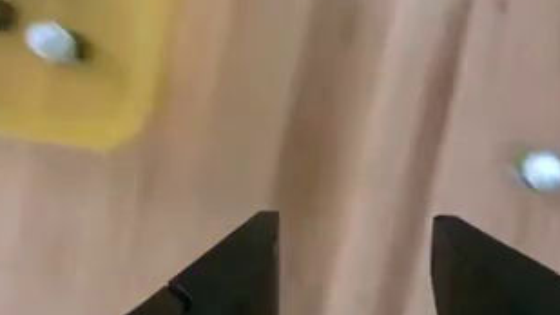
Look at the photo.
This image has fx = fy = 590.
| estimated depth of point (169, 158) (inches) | 12.9 |
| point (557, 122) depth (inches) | 12.5 |
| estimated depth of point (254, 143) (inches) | 12.8 |
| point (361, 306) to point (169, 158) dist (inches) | 5.3 |
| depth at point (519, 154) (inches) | 12.6 |
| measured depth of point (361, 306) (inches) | 12.8 |
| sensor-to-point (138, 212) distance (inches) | 12.9 |
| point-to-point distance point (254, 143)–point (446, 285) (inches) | 9.3 |
